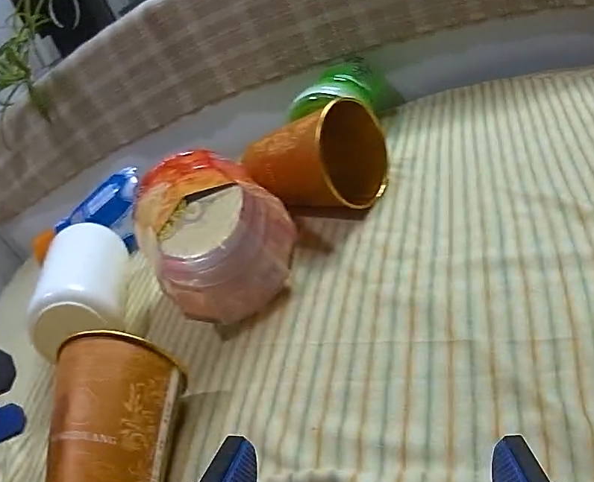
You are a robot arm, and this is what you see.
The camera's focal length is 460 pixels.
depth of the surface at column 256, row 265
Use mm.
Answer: 254 millimeters or so.
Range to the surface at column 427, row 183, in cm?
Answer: Maybe 29.7 centimeters.
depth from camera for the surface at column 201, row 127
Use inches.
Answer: It's about 19.0 inches away.
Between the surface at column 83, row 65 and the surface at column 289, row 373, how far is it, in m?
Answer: ~0.420 meters
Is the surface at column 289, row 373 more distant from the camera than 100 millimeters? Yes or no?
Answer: Yes.
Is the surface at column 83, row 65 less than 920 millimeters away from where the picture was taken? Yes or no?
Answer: Yes.
